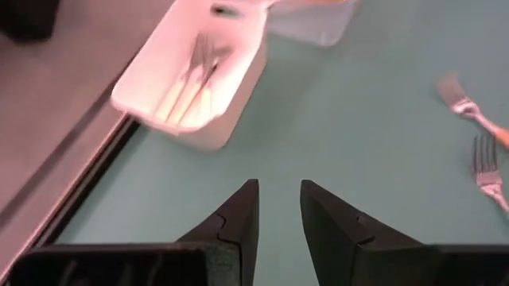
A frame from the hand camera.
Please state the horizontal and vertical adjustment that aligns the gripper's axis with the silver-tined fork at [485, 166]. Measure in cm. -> Shift 24.3 cm right and 6.3 cm down.
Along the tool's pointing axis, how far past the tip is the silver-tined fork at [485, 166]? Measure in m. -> Around 0.162 m to go.
